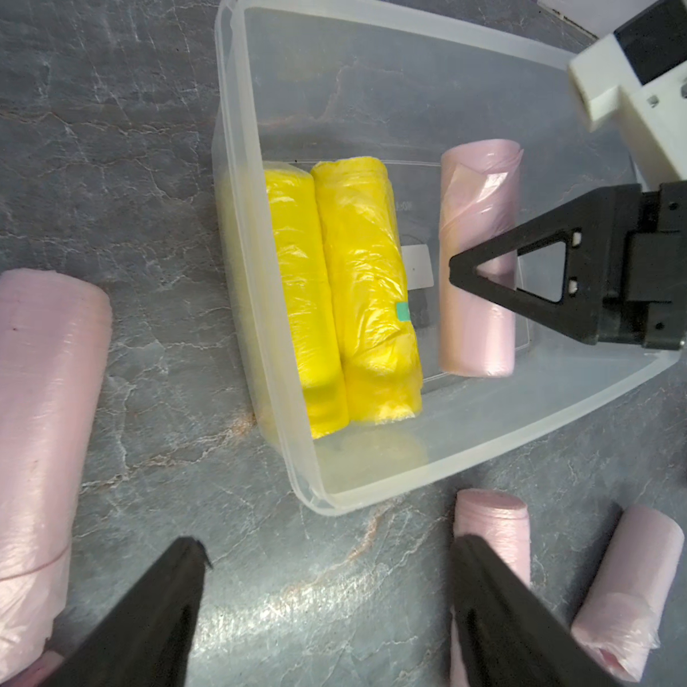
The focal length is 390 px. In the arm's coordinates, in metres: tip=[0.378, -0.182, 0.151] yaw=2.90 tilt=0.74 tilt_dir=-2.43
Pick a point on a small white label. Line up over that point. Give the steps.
Small white label: pixel (417, 265)
Going straight down, the gripper lands at: (205, 461)
Error right in the image: about 0.150 m
Error up in the image: about 0.122 m
Image right, in the arm's axes = (cos(yaw), sin(yaw)) = (cos(2.90), sin(2.90)) = (-0.971, 0.239)
Image up, in the arm's axes = (-sin(yaw), cos(yaw)) = (-0.239, -0.971)
Move = error right * image right + error up * image up = 0.150 * (-0.971, 0.239) + 0.122 * (-0.239, -0.971) = (-0.175, -0.083) m
Target = tip + move = (0.378, -0.182) + (-0.175, -0.083) = (0.203, -0.265) m
Length of the move = sqrt((-0.175)^2 + (-0.083)^2) = 0.194 m
Already lined up (within 0.02 m)? 0.194 >= 0.02, so no
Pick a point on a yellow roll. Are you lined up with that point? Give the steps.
Yellow roll: pixel (375, 335)
Going straight down, the gripper lands at: (205, 461)
Error right in the image: about 0.077 m
Error up in the image: about 0.065 m
Image right, in the arm's axes = (cos(yaw), sin(yaw)) = (cos(2.90), sin(2.90)) = (-0.971, 0.239)
Image up, in the arm's axes = (-sin(yaw), cos(yaw)) = (-0.239, -0.971)
Move = error right * image right + error up * image up = 0.077 * (-0.971, 0.239) + 0.065 * (-0.239, -0.971) = (-0.090, -0.045) m
Target = tip + move = (0.378, -0.182) + (-0.090, -0.045) = (0.288, -0.227) m
Length of the move = sqrt((-0.090)^2 + (-0.045)^2) = 0.101 m
Lined up (within 0.02 m)? 0.101 >= 0.02, so no
